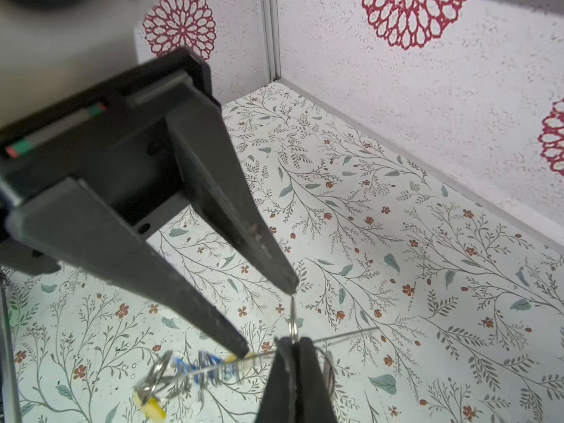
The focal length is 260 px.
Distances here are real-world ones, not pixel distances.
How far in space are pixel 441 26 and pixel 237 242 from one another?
0.512 meters

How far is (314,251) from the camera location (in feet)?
1.422

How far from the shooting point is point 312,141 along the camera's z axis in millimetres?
600

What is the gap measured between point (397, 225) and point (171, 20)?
63.5 cm

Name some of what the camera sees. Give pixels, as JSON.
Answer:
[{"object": "keyring", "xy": [329, 372]}]

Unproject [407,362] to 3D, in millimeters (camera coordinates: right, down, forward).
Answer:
(163, 181, 331)

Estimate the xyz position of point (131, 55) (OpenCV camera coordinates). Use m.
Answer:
(-0.058, -0.057, 0.104)

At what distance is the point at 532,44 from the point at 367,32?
28.3 centimetres

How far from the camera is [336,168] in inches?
21.45

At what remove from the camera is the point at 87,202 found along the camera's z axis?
81mm

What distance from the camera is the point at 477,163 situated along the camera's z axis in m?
0.479

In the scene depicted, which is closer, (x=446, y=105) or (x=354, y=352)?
(x=354, y=352)

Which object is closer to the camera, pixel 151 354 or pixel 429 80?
pixel 151 354

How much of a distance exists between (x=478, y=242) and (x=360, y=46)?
43.7 cm

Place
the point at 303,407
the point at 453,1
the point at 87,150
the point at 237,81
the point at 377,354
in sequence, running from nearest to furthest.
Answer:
the point at 303,407 < the point at 87,150 < the point at 377,354 < the point at 453,1 < the point at 237,81

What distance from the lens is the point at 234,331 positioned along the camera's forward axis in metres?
0.101

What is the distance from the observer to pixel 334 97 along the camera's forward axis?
68.1cm

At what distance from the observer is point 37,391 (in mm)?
353
